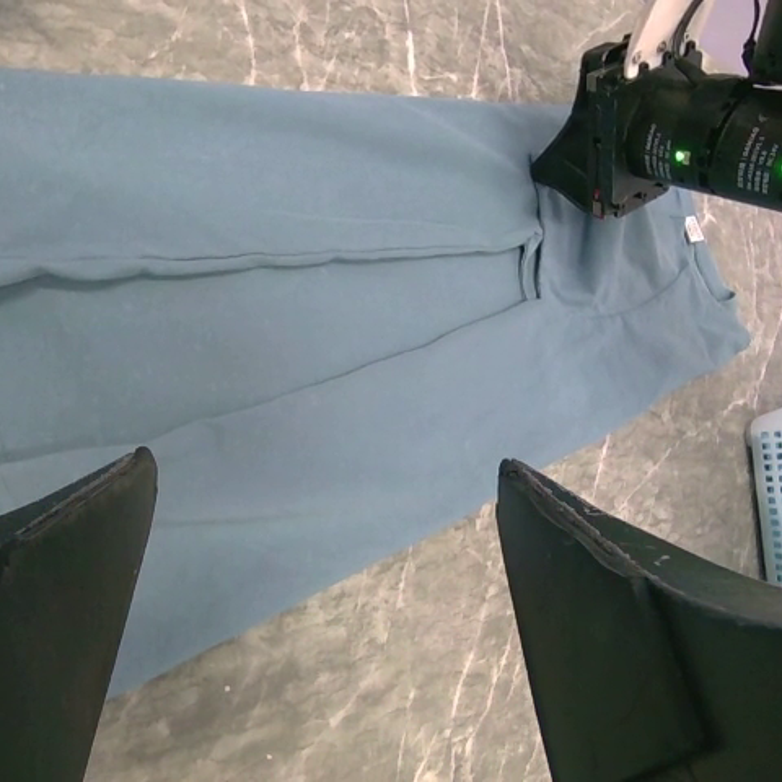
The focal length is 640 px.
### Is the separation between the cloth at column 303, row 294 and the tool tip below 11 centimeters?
No.

